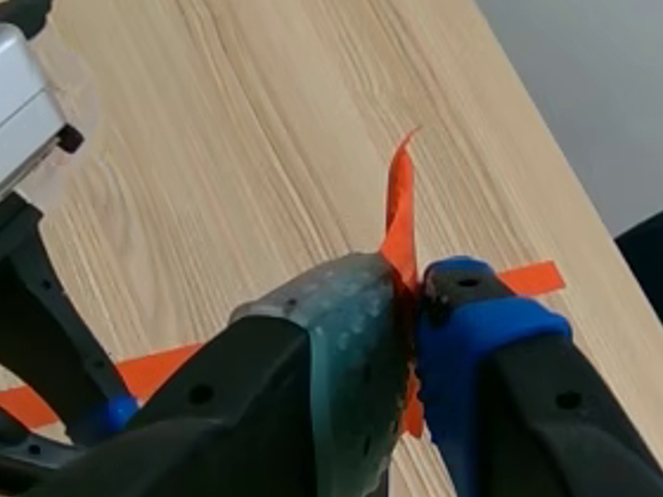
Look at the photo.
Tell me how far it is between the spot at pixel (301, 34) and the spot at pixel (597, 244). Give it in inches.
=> I get 9.1 inches.
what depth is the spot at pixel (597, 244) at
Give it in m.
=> 0.596 meters.
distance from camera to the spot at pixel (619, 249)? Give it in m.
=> Looks like 0.601 meters.
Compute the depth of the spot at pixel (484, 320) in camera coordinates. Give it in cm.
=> Close to 10.7 centimeters.
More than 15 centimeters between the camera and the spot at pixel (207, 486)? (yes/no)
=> no
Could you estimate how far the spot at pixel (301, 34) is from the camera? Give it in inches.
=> 23.1 inches.
